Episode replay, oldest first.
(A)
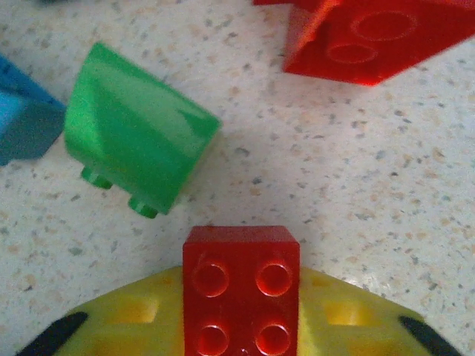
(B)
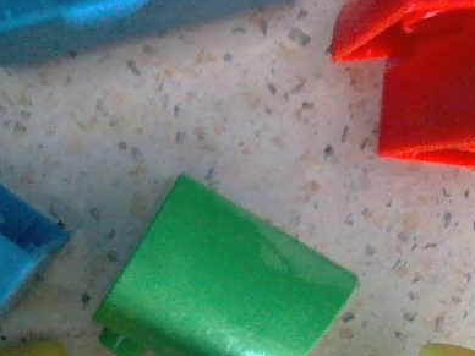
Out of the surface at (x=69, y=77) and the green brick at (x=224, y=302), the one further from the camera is the surface at (x=69, y=77).
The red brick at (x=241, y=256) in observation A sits 7.5 centimetres from the camera.
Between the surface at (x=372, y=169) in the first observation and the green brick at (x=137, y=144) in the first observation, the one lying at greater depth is the surface at (x=372, y=169) in the first observation.
